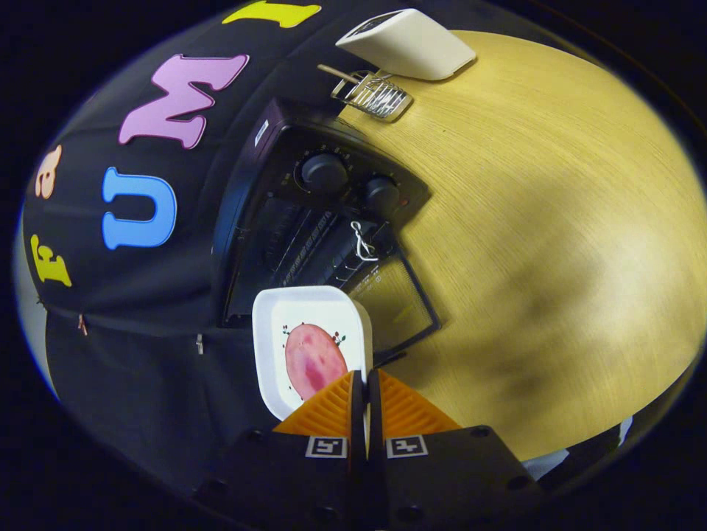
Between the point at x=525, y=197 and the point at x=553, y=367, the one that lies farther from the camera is the point at x=525, y=197.
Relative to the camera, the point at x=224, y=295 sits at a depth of 293 mm.
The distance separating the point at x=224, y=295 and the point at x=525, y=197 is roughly 384 mm.
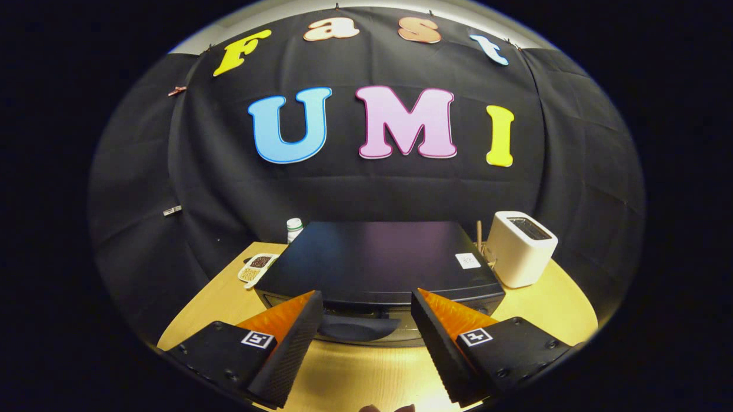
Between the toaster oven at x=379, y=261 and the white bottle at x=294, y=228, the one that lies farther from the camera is the white bottle.
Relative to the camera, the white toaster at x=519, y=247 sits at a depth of 346 mm.
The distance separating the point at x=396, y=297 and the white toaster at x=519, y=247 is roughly 367 mm.
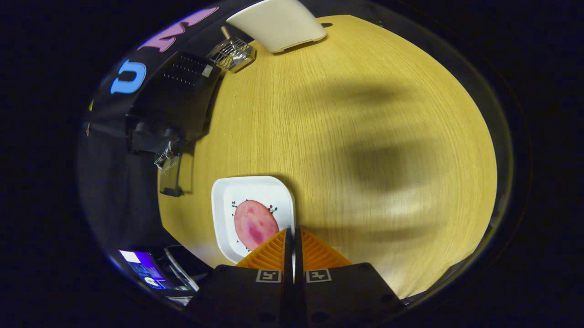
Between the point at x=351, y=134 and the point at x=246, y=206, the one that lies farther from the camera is the point at x=246, y=206.
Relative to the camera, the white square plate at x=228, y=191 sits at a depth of 219 mm.
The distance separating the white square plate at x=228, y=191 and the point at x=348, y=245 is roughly 193 mm.
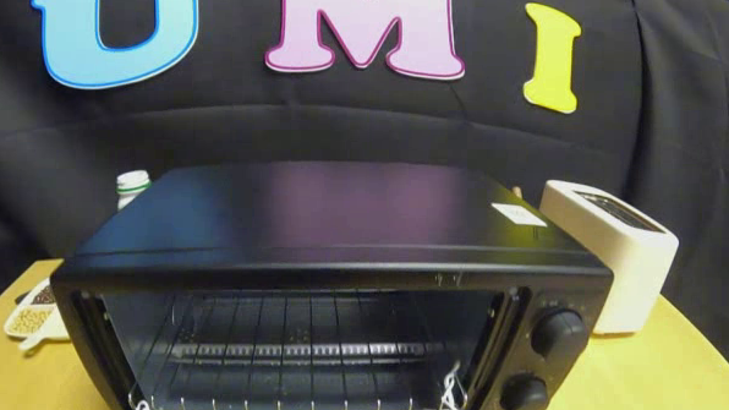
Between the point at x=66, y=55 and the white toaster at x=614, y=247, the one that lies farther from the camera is the point at x=66, y=55.
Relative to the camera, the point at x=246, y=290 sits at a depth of 190 mm.
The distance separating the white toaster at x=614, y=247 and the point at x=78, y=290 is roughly 535 mm.
